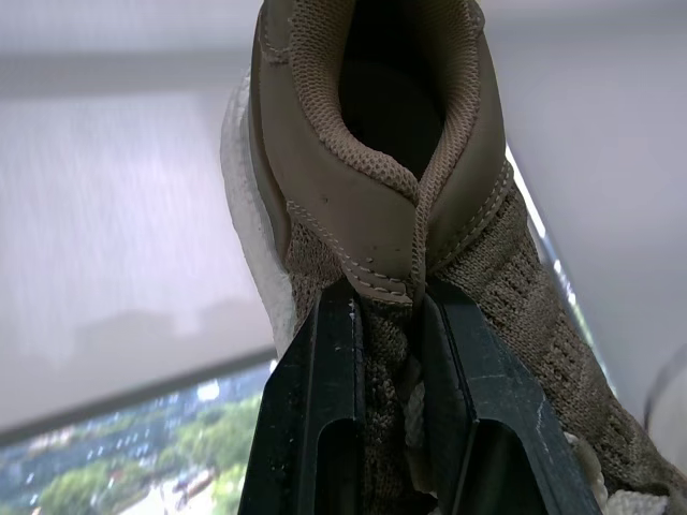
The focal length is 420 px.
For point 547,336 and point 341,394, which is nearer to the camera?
point 341,394

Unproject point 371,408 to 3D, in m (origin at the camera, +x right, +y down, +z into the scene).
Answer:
(0.004, 0.029, 0.080)

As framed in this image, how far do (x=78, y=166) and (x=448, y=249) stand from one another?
0.785 m

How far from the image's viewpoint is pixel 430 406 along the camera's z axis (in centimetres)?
7.6

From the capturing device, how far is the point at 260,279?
0.417 ft

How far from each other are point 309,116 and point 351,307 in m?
0.037

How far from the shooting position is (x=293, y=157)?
3.32 inches

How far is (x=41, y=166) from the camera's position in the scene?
0.687 m

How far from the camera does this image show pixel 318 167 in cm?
7.9

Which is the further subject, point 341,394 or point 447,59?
point 447,59

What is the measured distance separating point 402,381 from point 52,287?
732 mm

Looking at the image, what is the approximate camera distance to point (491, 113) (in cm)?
9.3

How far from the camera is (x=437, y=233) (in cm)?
8.8

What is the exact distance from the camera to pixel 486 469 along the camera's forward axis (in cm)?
6.3

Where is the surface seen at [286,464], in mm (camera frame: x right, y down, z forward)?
(-9, 29, 58)

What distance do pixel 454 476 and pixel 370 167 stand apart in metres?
0.052

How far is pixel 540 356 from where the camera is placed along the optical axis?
4.02 inches

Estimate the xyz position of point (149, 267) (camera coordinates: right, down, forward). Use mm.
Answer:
(-324, 20, 690)

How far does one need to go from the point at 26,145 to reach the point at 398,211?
2.745ft

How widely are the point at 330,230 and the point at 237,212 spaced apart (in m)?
0.061
